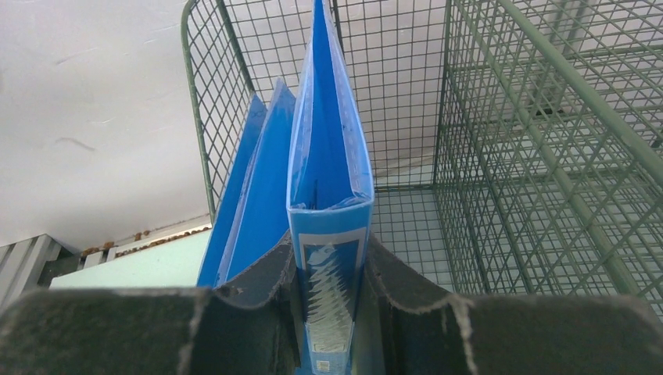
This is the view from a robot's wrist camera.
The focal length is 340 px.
Prompt: What's the depth of the spot at (130, 133) in this frame (m)? Tell me briefly.
Response: I'd say 0.390 meters.

Prompt: Has the spot at (266, 33) got more than 0.2 meters of space between it and the camera?
Response: yes

Prompt: is the spot at (248, 207) nearer to camera compared to the spot at (168, 32)
Response: yes

Prompt: Please tell me the depth of the spot at (156, 187) as seen from the camera. In m, please. Tell me briefly.
Response: 0.445 meters, roughly.

Prompt: Roughly how far is the spot at (127, 58) from the spot at (156, 187) in the actual scene (m)? Tell me briefly.
Response: They're about 0.171 meters apart.

Prompt: Need the closer of the spot at (127, 58) and the spot at (156, 144) to the camera. Tell me briefly.
Response: the spot at (127, 58)

Prompt: So how far is the spot at (130, 133) from the spot at (248, 207) (m)? Tell me briefly.
Response: About 0.274 meters apart.

